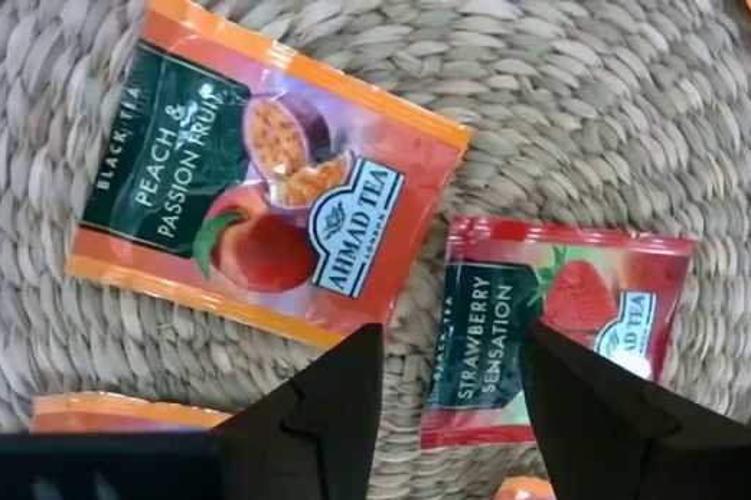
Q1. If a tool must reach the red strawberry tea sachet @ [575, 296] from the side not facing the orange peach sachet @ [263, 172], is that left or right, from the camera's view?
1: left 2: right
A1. 2

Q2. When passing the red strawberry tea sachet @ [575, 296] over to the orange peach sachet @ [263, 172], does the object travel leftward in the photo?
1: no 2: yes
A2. 2

